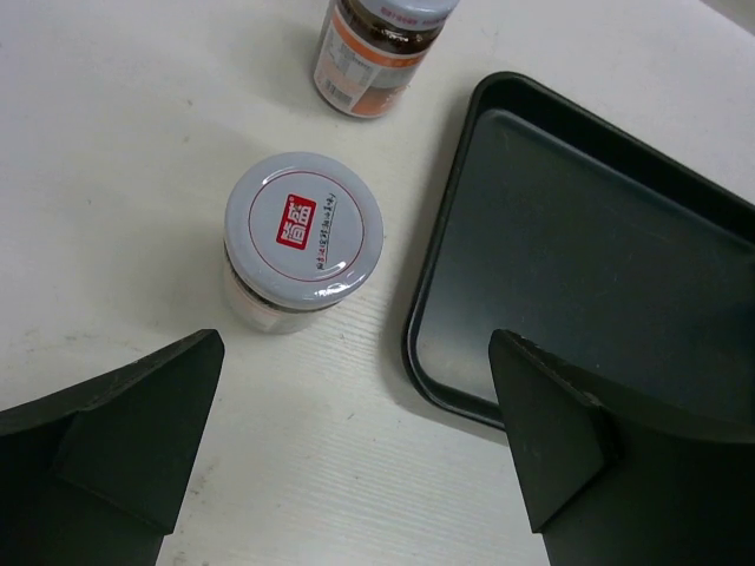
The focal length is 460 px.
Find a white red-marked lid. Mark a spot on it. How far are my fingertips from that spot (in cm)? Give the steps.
Where the fingertips would meet: pixel (354, 341), depth ≈ 14.9 cm
White red-marked lid: pixel (302, 217), depth ≈ 17.7 cm
Ahead = object depth - fingertip depth = 17.7 - 14.9 = 2.8 cm
Right of the fingertips ≈ -2.1 cm
Down from the fingertips ≈ -4.4 cm
Straight-line distance = √(ahead² + right² + down²) = √(2.8² + (-2.1)² + (-4.4)²) = 5.6 cm
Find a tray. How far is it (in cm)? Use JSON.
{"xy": [578, 242], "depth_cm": 33.6}
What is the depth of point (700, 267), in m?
0.370
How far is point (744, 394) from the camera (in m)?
0.355
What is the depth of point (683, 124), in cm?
40.3
